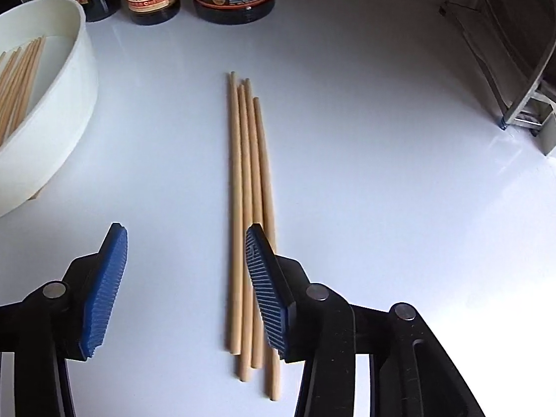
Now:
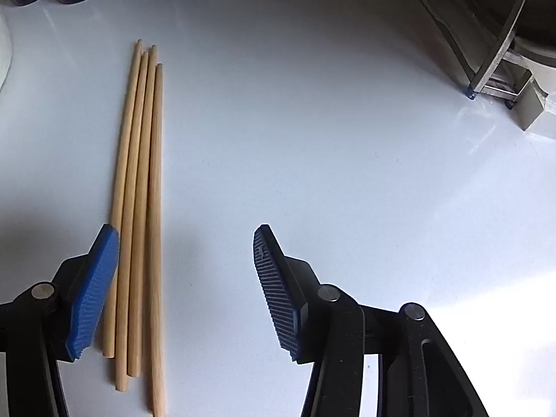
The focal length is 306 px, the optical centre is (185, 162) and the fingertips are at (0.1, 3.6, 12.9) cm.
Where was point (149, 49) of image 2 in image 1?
[243, 82]
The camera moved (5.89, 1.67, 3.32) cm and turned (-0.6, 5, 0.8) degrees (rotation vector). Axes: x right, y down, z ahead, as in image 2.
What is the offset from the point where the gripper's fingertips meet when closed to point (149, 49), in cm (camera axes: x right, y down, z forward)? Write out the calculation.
Match in image 1: (243, 82)
Lens distortion: small
Without the rotation = (243, 82) rotated by (0.6, -5, -0.8) degrees = (215, 79)
Disparity in x = 215 - 149 = 66 px
Pixels from centre = 215 - 185 = 30 px
Depth = (focal length × move right - pixels from centre × move ahead) / disparity = (306 × 5.89 - 30 × 3.32) / 66 = (1802.34 - 99.6) / 66 = 1702.74 / 66 = 25.8 cm
Right of the camera ≈ -3.3 cm
Down from the camera ≈ -10.1 cm
From the fingertips = (right, down, depth) - fingertips = (-3.3, -10.1, 25.8) - (0.1, 3.6, 12.9) = (-3.4, -13.7, 12.9) cm
If I closed now, would that point be between the fingertips? no
